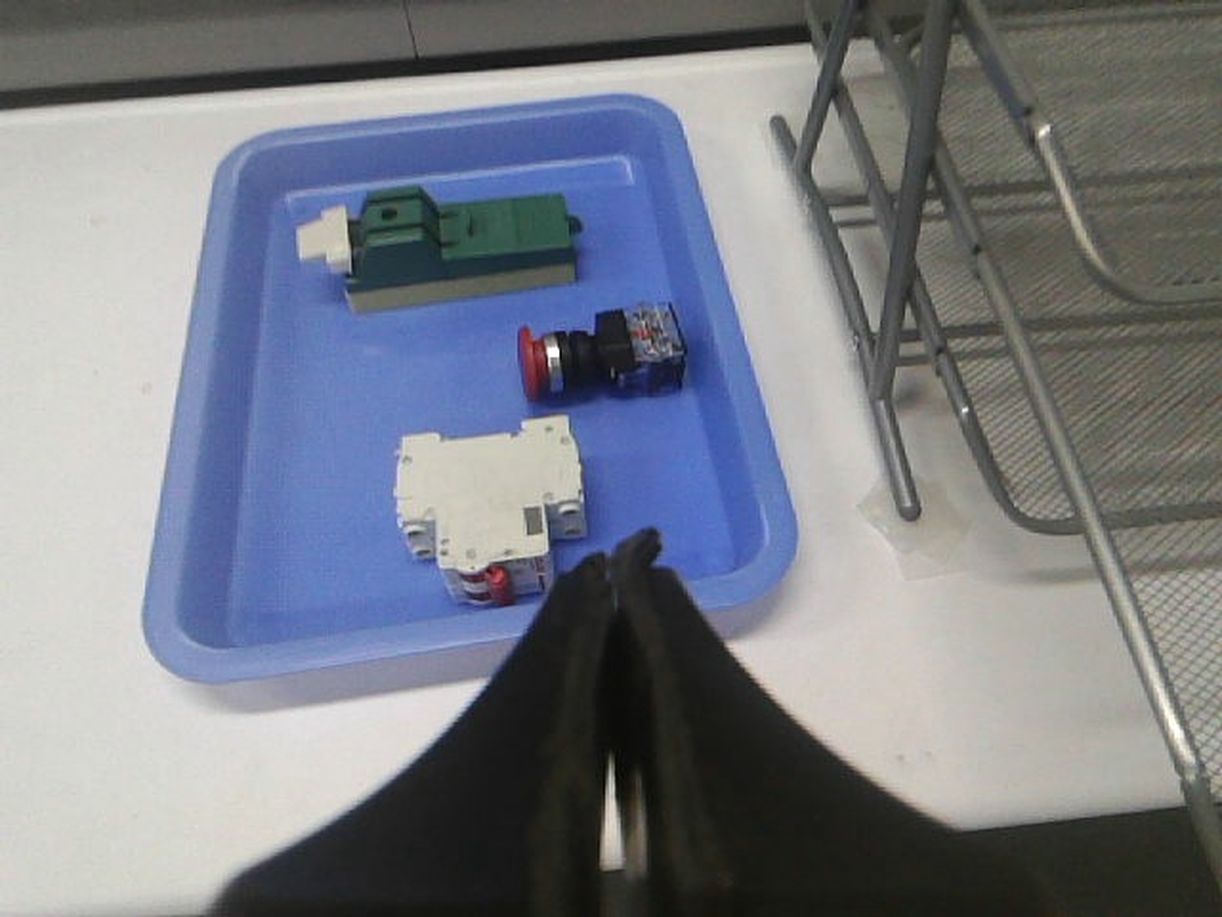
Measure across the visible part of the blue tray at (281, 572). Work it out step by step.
Physical size ≈ 26.0 cm
Edge pixels: (174, 418), (740, 335)
Apparent size = √((740 - 174)² + (418 - 335)²) = 572 px
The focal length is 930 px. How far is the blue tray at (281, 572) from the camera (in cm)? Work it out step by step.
Depth = focal length · physical size / apparent size = 930 · 26.0 / 572 = 42.3 cm
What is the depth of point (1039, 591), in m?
0.394
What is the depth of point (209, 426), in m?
0.424
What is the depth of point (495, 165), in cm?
55.0
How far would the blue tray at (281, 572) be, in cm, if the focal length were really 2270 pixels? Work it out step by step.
Depth = focal length · physical size / apparent size = 2270 · 26.0 / 572 = 103.2 cm
